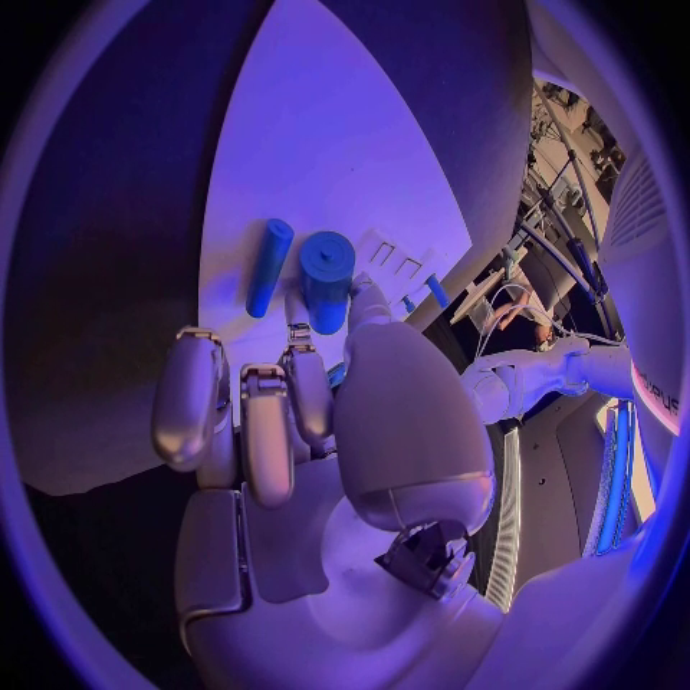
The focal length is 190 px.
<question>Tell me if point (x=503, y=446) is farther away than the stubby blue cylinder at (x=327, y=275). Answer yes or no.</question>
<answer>yes</answer>
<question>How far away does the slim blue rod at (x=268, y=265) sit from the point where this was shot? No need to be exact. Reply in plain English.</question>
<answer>Approximately 4 inches.</answer>
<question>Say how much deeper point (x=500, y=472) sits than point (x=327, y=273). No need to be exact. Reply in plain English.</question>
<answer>69 inches more distance.</answer>
